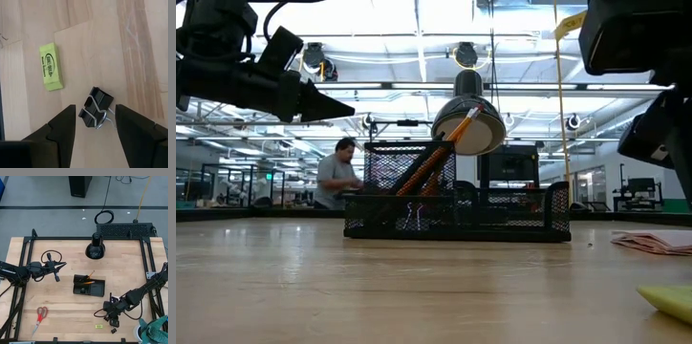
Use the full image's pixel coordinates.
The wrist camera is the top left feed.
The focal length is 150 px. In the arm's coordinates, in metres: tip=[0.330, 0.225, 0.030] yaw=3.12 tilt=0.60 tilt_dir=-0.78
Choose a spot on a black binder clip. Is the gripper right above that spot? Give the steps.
Black binder clip: at (95, 107)
Where the gripper would land: (106, 106)
Gap right in the image ≈ -0.009 m
Gap up in the image ≈ 0.000 m
Image right, in the arm's axes = (cos(yaw), sin(yaw)) = (cos(3.12), sin(3.12)) = (-1.000, 0.022)
Image up, in the arm's axes = (-sin(yaw), cos(yaw)) = (-0.022, -1.000)
Move = gap right * image right + gap up * image up = -0.009 * (-1.000, 0.022) + 0.000 * (-0.022, -1.000) = (0.009, 0.000) m
Target = tip + move = (0.330, 0.225) + (0.009, 0.000) = (0.339, 0.225) m
Length of the move = sqrt(0.009^2 + 0.000^2) = 0.009 m
Lined up (within 0.02 m)? 0.009 < 0.02, so yes
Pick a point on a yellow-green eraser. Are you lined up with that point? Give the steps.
Yellow-green eraser: at (51, 66)
Where the gripper would land: (106, 106)
Gap right in the image ≈ -0.058 m
Gap up in the image ≈ 0.040 m
Image right, in the arm's axes = (cos(yaw), sin(yaw)) = (cos(3.12), sin(3.12)) = (-1.000, 0.022)
Image up, in the arm's axes = (-sin(yaw), cos(yaw)) = (-0.022, -1.000)
Move = gap right * image right + gap up * image up = -0.058 * (-1.000, 0.022) + 0.040 * (-0.022, -1.000) = (0.057, -0.041) m
Target = tip + move = (0.330, 0.225) + (0.057, -0.041) = (0.387, 0.184) m
Length of the move = sqrt(0.057^2 + (-0.041)^2) = 0.070 m
Lined up (within 0.02 m)? 0.070 >= 0.02, so no
